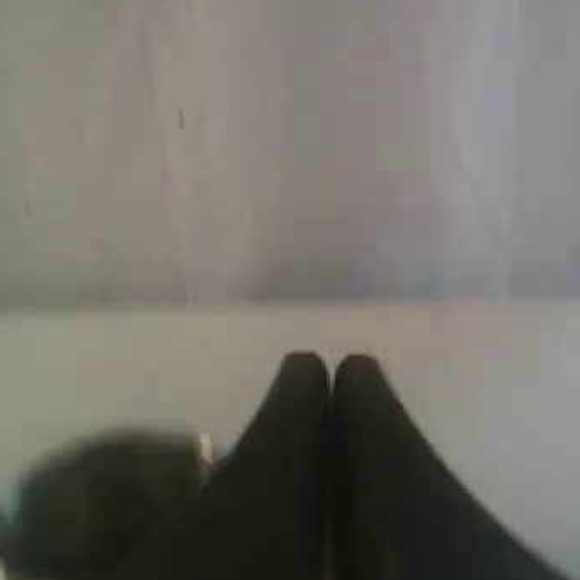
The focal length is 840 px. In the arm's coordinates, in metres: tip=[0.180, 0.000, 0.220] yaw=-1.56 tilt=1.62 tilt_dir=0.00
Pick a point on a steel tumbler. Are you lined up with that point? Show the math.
Steel tumbler: at (92, 499)
Where the gripper would land, going straight down: below the image
Error right in the image ~ -0.116 m
Error up in the image ~ 0.219 m
Image right, in the arm's axes = (cos(yaw), sin(yaw)) = (cos(-1.56), sin(-1.56)) = (0.011, -1.000)
Image up, in the arm's axes = (-sin(yaw), cos(yaw)) = (1.000, 0.011)
Move = error right * image right + error up * image up = -0.116 * (0.011, -1.000) + 0.219 * (1.000, 0.011) = (0.218, 0.118) m
Goal = tip + move = (0.180, 0.000) + (0.218, 0.118) = (0.398, 0.118) m
Distance to move = sqrt(0.218**2 + 0.118**2) = 0.248 m
Lined up (within 0.02 m)? 0.248 >= 0.02, so no
